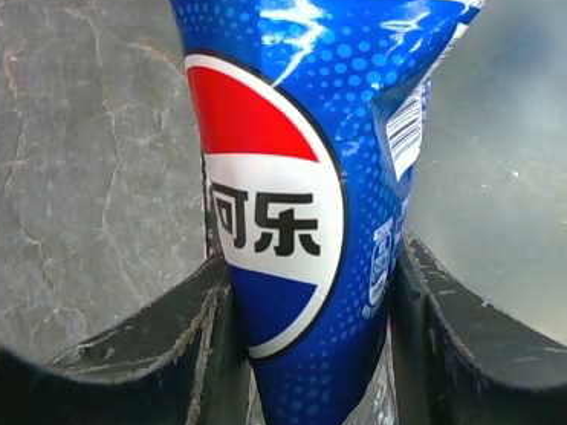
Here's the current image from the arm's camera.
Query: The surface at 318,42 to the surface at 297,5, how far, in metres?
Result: 0.006 m
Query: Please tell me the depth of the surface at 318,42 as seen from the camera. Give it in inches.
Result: 3.4 in
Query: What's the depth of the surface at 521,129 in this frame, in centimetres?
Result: 59.3 cm
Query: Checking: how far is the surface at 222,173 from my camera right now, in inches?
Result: 3.9 in
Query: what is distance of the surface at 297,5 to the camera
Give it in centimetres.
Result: 8.6 cm
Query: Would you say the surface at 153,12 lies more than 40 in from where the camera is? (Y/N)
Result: N
